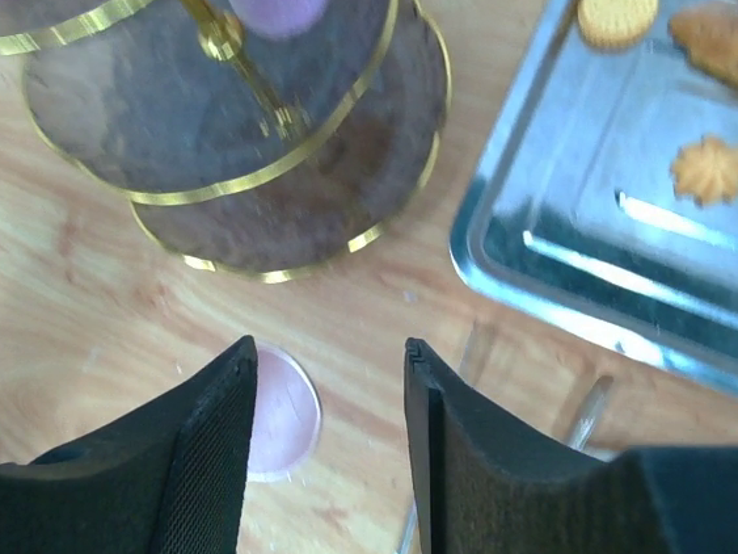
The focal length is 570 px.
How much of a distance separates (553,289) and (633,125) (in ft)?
0.390

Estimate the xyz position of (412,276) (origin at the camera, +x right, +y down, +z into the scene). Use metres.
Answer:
(0.028, 0.000, 0.376)

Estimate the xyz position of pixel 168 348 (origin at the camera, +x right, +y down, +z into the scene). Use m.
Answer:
(-0.143, 0.051, 0.397)

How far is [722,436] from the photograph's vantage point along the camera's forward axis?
0.332 meters

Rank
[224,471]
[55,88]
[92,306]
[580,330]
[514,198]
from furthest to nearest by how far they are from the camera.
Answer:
1. [92,306]
2. [514,198]
3. [580,330]
4. [55,88]
5. [224,471]

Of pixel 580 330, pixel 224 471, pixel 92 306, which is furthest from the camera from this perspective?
pixel 92 306

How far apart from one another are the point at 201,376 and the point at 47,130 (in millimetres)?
220

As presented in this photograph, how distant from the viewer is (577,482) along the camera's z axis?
43 mm

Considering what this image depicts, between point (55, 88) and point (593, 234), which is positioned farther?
point (593, 234)

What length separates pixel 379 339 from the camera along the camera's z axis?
0.374 metres

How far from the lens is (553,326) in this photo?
0.356 meters

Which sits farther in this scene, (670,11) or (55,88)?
(670,11)

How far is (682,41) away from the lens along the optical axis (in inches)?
14.34

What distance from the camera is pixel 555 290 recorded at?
0.358m

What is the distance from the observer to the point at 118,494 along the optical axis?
2.44 inches

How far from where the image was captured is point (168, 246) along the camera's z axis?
36.9cm

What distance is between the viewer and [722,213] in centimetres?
34.9

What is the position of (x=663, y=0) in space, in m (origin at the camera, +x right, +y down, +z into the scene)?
(0.194, -0.182, 0.373)

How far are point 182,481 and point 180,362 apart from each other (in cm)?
32.8

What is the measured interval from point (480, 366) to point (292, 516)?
0.156 m

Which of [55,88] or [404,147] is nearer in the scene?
[55,88]

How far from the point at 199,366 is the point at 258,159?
196 mm

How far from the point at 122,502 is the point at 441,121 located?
1.079ft
